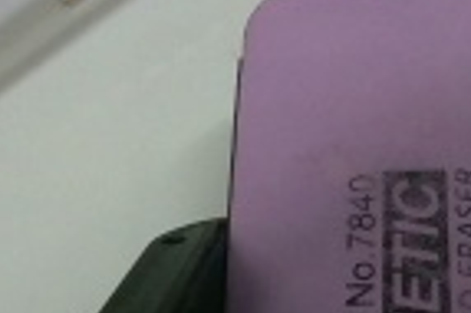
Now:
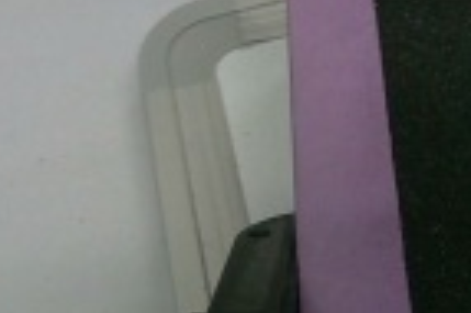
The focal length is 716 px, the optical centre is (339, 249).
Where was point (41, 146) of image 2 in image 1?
out of view
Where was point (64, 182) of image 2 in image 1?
out of view
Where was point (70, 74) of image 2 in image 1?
out of view
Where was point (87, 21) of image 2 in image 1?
out of view
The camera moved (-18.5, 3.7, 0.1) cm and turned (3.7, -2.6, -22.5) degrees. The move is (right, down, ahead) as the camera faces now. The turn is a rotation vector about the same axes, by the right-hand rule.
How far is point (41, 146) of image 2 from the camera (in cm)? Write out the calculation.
Same point in image 1: out of view, so can't triangulate
Depth by eye ≈ 17.3 cm
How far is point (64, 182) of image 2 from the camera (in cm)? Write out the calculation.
Same point in image 1: out of view, so can't triangulate
Depth by eye ≈ 16.7 cm
